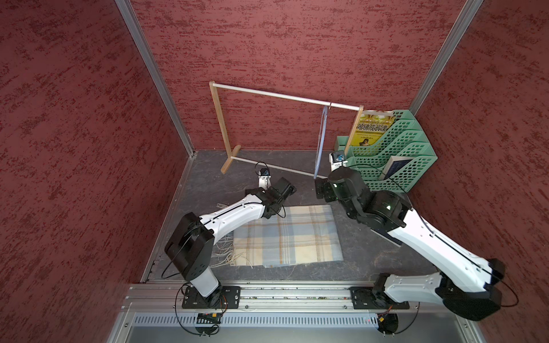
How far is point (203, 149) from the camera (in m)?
1.260
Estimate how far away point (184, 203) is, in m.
1.027
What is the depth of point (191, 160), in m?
1.235
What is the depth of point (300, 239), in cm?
87.8
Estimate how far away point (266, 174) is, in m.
0.763
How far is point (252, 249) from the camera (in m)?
0.844
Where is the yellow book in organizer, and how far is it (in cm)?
(365, 135), 111.3 cm
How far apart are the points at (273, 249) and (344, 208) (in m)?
0.457
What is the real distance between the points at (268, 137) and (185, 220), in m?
0.800
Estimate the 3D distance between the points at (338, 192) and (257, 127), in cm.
76.1
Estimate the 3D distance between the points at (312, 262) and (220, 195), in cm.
53.8
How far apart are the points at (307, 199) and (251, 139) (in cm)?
48.6
